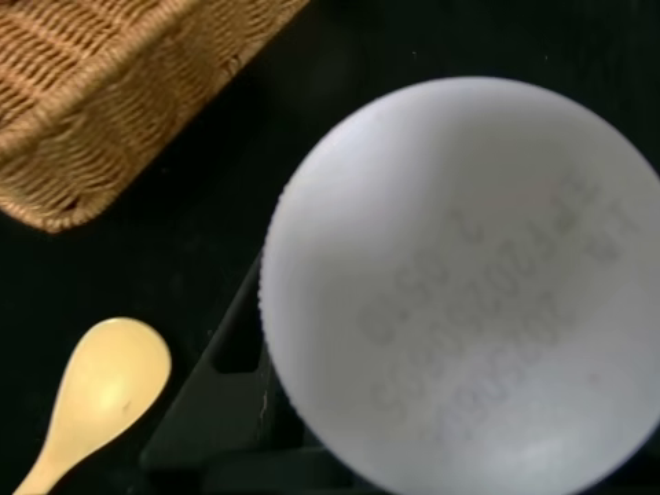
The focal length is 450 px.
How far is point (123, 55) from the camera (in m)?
0.172
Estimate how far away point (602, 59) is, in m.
0.306
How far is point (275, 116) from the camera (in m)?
0.250
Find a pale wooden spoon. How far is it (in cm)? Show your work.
Pixel: (99, 396)
Edges: (56, 397), (125, 431)
Apparent size = √((125 − 56)² + (431 − 397)²) = 77 px
True size ≈ 3.2 cm
Depth = focal length × true size / apparent size = 450 × 3.2 / 77 = 18.7 cm
